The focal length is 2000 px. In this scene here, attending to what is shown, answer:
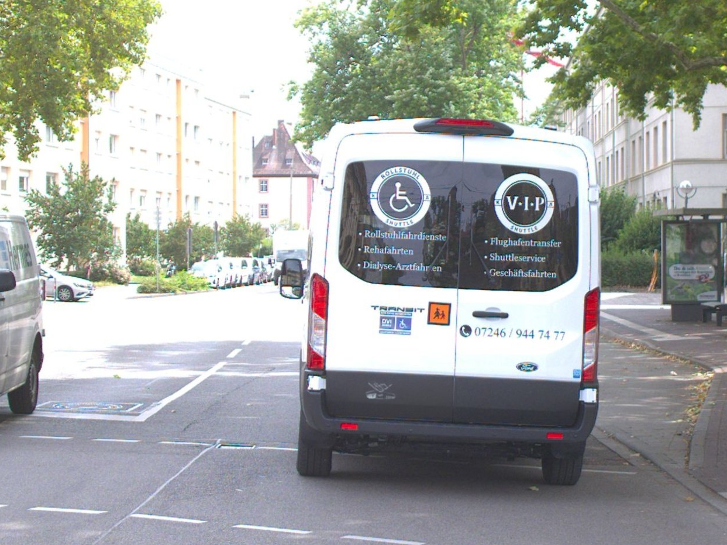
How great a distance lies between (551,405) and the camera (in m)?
12.6

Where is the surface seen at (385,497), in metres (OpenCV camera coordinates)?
(0.14, 1.45, 13.00)

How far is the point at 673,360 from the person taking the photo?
3260 cm

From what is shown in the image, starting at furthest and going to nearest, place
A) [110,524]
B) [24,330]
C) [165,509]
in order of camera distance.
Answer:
[24,330], [165,509], [110,524]

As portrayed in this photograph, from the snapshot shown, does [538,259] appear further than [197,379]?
No

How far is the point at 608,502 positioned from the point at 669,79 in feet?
107

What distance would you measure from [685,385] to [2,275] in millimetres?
11872

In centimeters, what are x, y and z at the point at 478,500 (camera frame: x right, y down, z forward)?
(76, 150, 1326)

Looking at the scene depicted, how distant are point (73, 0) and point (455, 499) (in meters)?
41.3

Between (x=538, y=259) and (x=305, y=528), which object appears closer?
(x=305, y=528)

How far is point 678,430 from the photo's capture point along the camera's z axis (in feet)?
62.2

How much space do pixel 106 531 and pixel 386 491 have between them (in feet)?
9.52

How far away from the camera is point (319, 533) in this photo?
37.4 ft

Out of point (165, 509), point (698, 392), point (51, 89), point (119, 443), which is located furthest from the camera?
point (51, 89)

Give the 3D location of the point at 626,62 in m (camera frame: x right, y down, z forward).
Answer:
(6.13, -4.87, 46.69)

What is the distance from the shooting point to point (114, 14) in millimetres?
52816

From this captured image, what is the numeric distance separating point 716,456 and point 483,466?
302cm

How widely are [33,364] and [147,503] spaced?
6343 millimetres

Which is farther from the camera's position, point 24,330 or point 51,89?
point 51,89

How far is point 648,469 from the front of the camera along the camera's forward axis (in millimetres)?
15789

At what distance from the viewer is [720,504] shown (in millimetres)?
13615

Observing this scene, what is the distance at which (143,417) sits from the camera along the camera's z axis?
19197 mm

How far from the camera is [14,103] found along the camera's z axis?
64.9 metres
